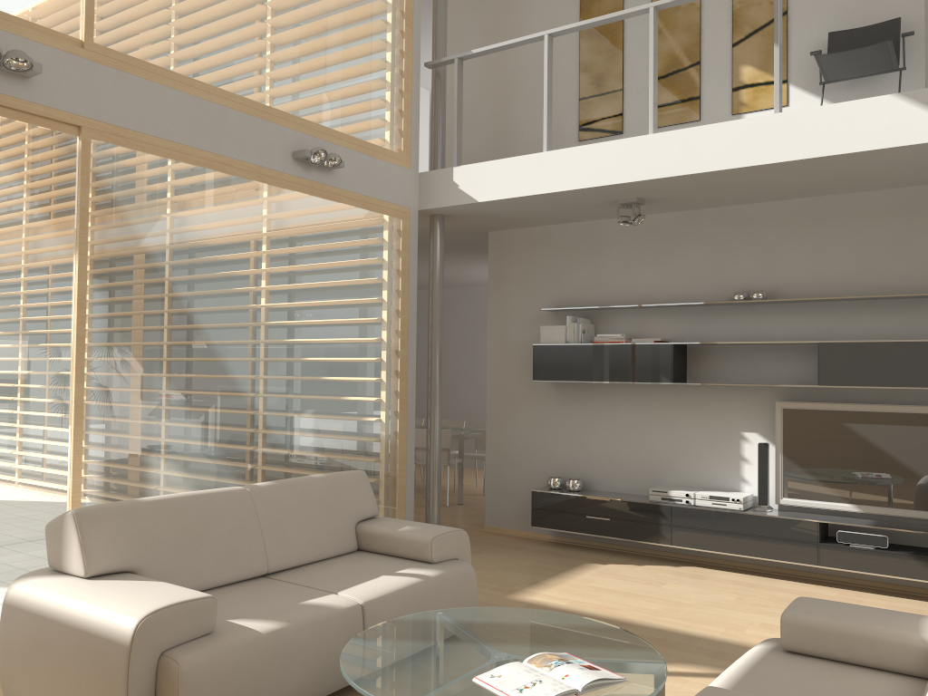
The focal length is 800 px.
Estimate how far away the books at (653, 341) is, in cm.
622.4
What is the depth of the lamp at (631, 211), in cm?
590.4
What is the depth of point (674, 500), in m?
6.054
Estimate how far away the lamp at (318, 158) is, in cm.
537.7
